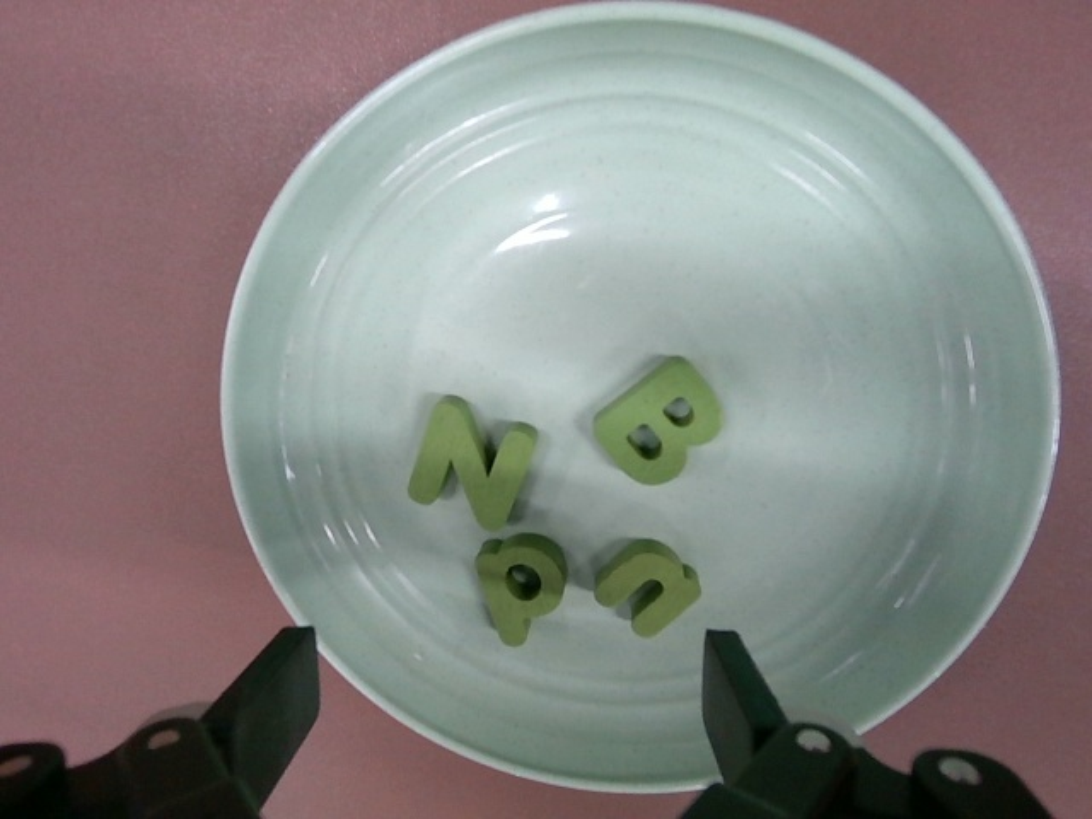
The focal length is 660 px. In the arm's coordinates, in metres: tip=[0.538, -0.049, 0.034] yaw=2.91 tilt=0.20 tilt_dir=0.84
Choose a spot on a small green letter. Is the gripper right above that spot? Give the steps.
Small green letter: pixel (521, 570)
Where the gripper would land: (525, 605)
Gap right in the image ~ -0.001 m
Gap up in the image ~ 0.009 m
Image right, in the arm's axes = (cos(yaw), sin(yaw)) = (cos(2.91), sin(2.91)) = (-0.973, 0.230)
Image up, in the arm's axes = (-sin(yaw), cos(yaw)) = (-0.230, -0.973)
Move = gap right * image right + gap up * image up = -0.001 * (-0.973, 0.230) + 0.009 * (-0.230, -0.973) = (-0.001, -0.009) m
Target = tip + move = (0.538, -0.049) + (-0.001, -0.009) = (0.537, -0.058) m
Distance to move = sqrt((-0.001)**2 + (-0.009)**2) = 0.009 m
Lined up (within 0.02 m)? 0.009 < 0.02, so yes
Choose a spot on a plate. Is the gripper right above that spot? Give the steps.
Plate: pixel (592, 195)
Where the gripper would land: (525, 605)
Gap right in the image ~ 0.019 m
Gap up in the image ~ 0.113 m
Image right, in the arm's axes = (cos(yaw), sin(yaw)) = (cos(2.91), sin(2.91)) = (-0.973, 0.230)
Image up, in the arm's axes = (-sin(yaw), cos(yaw)) = (-0.230, -0.973)
Move = gap right * image right + gap up * image up = 0.019 * (-0.973, 0.230) + 0.113 * (-0.230, -0.973) = (-0.044, -0.106) m
Target = tip + move = (0.538, -0.049) + (-0.044, -0.106) = (0.494, -0.155) m
Distance to move = sqrt((-0.044)**2 + (-0.106)**2) = 0.115 m
Lined up (within 0.02 m)? 0.115 >= 0.02, so no
